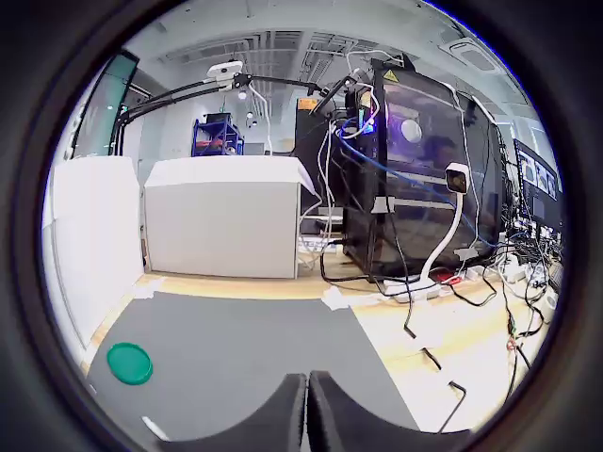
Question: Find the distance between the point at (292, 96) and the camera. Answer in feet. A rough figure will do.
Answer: 15

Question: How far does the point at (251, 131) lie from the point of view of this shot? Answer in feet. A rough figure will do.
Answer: 15

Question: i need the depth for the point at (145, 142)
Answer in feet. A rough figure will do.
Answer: 12

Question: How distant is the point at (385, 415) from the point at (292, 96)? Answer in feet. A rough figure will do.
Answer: 17

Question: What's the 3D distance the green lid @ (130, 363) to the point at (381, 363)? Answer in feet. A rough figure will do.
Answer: 1

